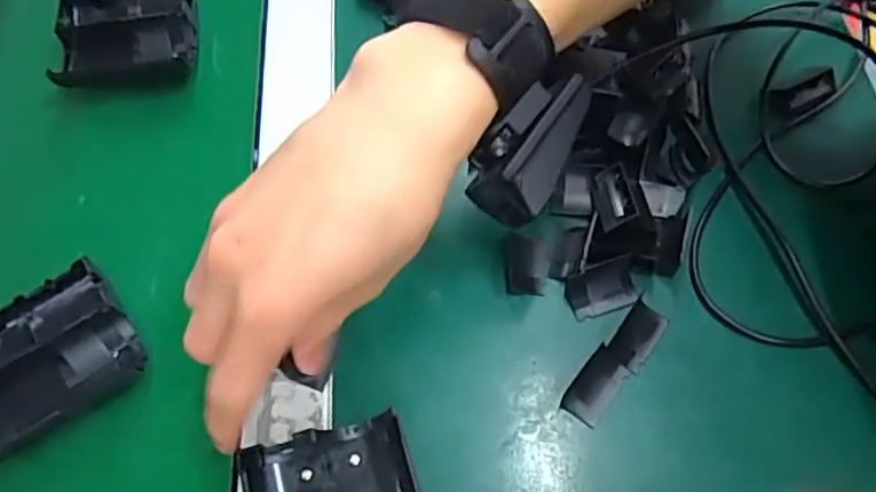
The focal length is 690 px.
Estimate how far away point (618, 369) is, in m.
0.31
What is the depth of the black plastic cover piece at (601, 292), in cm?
32.4
